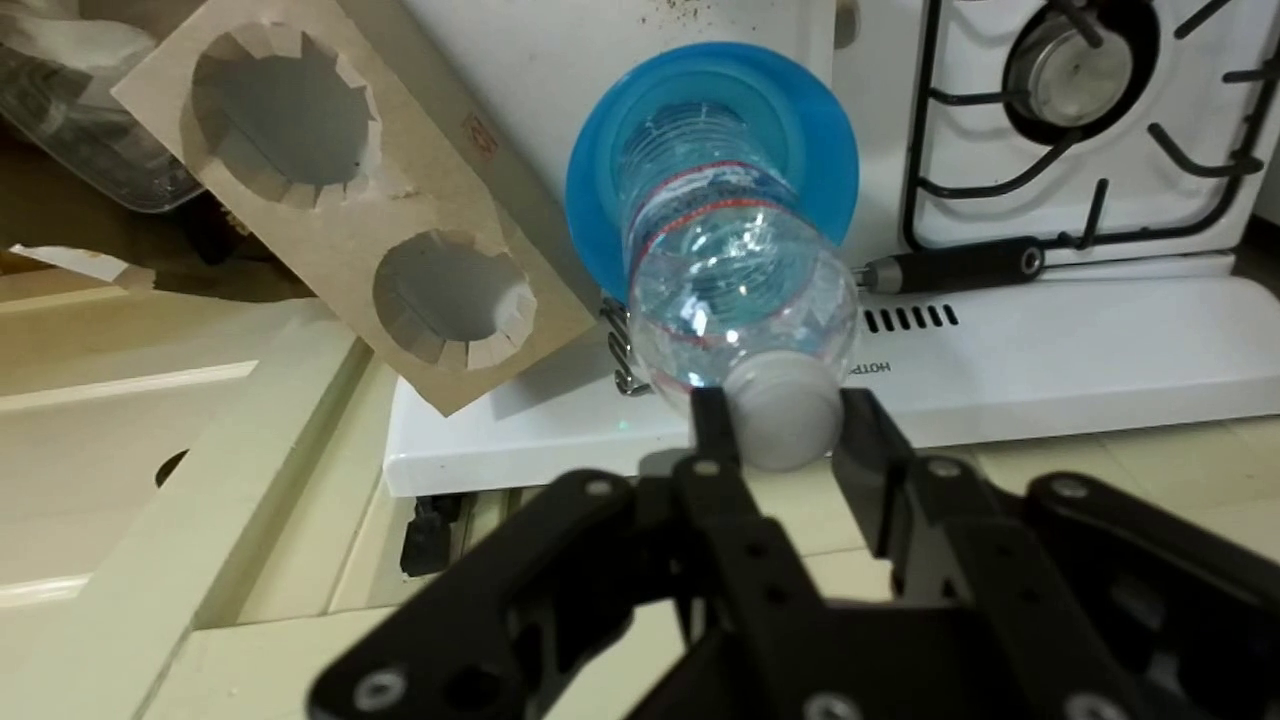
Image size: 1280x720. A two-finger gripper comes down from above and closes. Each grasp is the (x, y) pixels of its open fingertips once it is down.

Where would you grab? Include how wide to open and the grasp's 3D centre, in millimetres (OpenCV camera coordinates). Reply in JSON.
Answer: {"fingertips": [[1005, 156], [1013, 196]], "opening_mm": 31, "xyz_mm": [244, -125, 493]}

